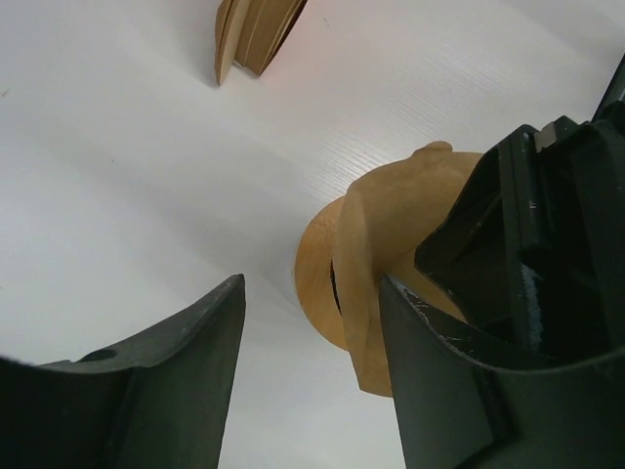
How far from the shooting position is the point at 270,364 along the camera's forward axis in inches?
14.19

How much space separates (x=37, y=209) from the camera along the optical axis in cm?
34.6

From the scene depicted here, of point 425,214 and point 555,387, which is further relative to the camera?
point 425,214

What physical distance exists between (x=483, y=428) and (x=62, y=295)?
1.250 feet

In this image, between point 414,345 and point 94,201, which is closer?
point 414,345

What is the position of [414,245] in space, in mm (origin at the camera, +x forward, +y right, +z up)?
(184, 48, -4)

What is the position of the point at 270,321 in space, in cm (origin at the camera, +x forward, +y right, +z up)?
(36.3, -4.2, -8.1)

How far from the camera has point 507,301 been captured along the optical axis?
114 millimetres

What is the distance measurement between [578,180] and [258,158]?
0.309 metres

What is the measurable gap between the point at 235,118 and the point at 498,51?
30.1 cm

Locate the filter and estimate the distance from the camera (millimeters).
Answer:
(391, 225), 182 millimeters

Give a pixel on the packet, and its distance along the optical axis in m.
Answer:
[253, 29], 0.337 m

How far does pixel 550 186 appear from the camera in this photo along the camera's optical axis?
0.105 metres

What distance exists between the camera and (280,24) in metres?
0.325

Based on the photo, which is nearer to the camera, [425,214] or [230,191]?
[425,214]

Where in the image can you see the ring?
[314, 255]

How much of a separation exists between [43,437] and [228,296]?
0.075 m

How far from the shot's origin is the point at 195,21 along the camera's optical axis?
1.251ft

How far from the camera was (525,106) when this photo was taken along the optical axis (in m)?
0.422

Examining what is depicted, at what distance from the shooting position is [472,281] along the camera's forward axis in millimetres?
135
